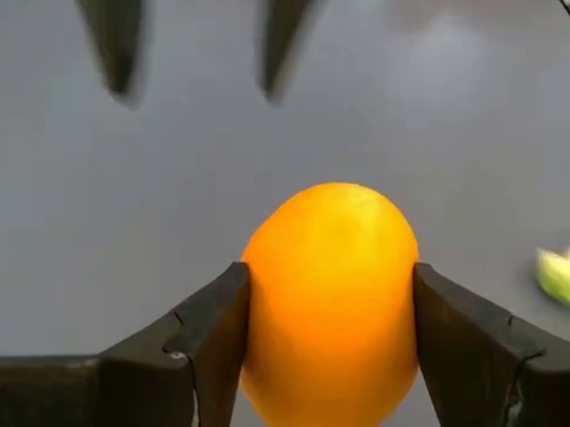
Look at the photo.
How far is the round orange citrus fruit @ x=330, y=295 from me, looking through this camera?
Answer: 3.3 in.
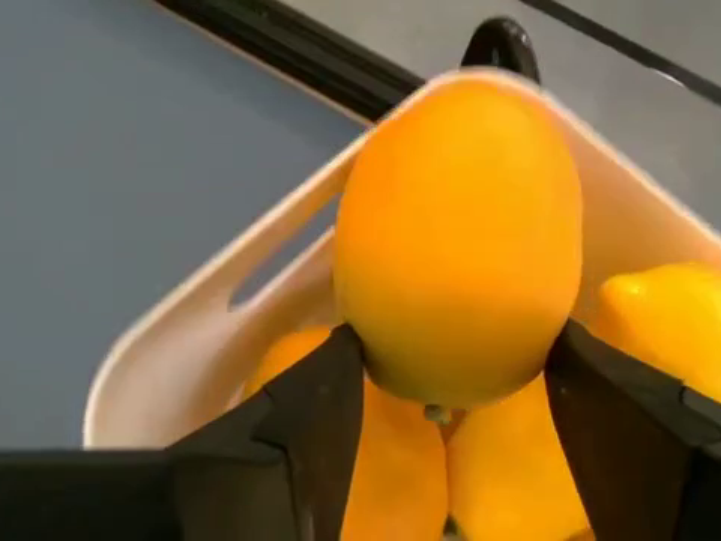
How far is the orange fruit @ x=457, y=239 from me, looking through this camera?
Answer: 3.4 in.
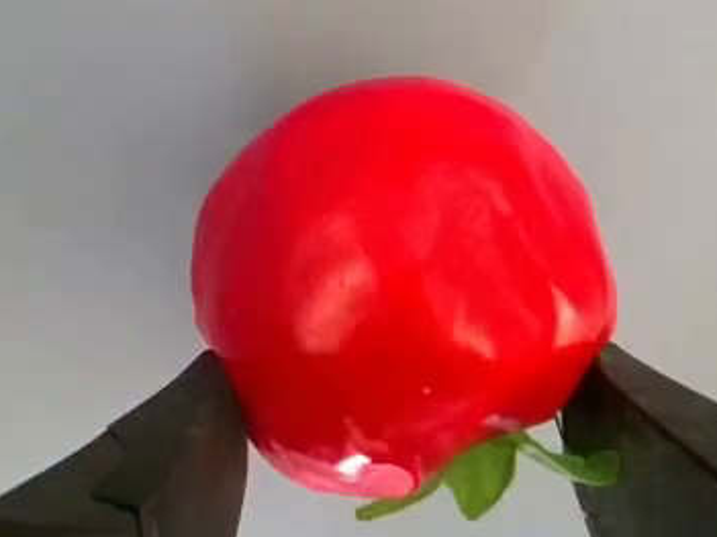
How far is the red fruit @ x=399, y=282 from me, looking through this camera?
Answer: 3.2 in.
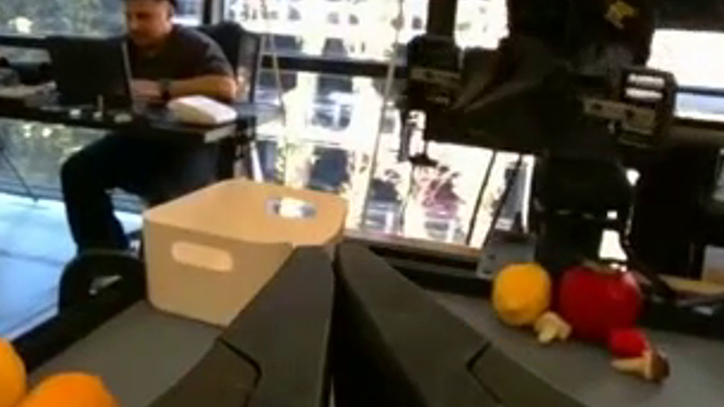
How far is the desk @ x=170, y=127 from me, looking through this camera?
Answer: 85.5 in.
